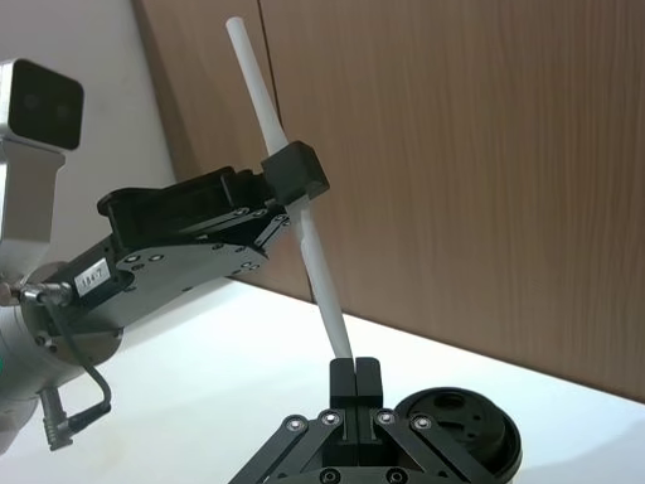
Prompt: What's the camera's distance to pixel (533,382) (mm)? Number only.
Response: 497

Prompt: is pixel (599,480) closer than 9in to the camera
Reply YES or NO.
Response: NO

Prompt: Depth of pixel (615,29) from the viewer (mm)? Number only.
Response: 370

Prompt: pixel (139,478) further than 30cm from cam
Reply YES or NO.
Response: YES

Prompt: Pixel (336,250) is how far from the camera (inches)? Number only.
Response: 27.5

